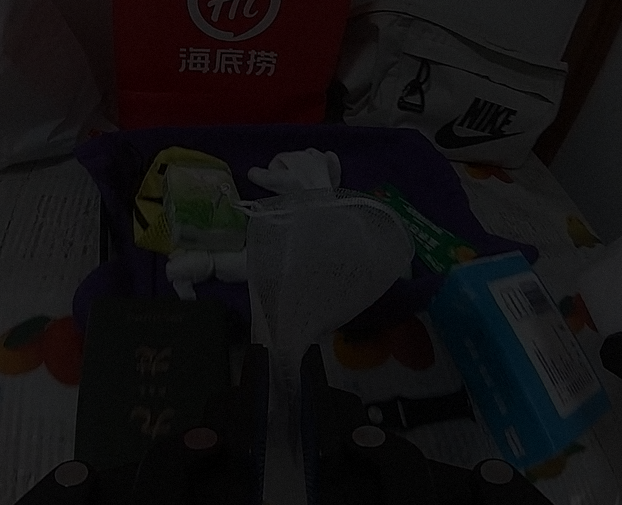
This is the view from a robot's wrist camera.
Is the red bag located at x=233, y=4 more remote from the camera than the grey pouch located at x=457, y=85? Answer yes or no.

no

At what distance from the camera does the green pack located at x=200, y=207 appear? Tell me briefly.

About 27.7 centimetres.

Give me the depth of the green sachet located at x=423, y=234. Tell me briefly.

Close to 38.3 centimetres.

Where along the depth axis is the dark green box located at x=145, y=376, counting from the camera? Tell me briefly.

Roughly 18.5 centimetres from the viewpoint.

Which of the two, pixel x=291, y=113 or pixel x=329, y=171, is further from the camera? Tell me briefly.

Pixel x=291, y=113 is more distant.

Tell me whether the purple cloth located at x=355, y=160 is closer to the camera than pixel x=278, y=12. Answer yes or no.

no

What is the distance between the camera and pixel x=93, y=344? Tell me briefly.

Estimated at 18.9 centimetres.

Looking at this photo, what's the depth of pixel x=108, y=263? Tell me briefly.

Looks like 25.6 centimetres.

